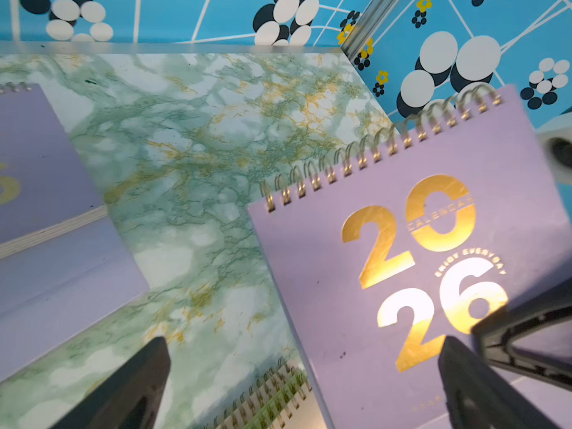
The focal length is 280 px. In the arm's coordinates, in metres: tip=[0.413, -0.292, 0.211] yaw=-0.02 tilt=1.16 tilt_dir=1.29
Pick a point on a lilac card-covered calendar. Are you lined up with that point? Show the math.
Lilac card-covered calendar: at (317, 282)
Where the gripper would land if lowered straight down: (179, 385)
Offset right in the picture ≈ 0.025 m
Offset up in the picture ≈ 0.035 m
Picture right, in the arm's axes = (cos(yaw), sin(yaw)) = (cos(-0.02), sin(-0.02)) = (1.000, -0.020)
Picture up, in the arm's axes = (-sin(yaw), cos(yaw)) = (0.020, 1.000)
Move = offset right × picture right + offset up × picture up = 0.025 × (1.000, -0.020) + 0.035 × (0.020, 1.000) = (0.026, 0.035) m
Goal = tip + move = (0.413, -0.292) + (0.026, 0.035) = (0.439, -0.257) m
Distance to move = √(0.026² + 0.035²) = 0.044 m
Lined up (within 0.02 m)? 0.044 ≥ 0.02, so no
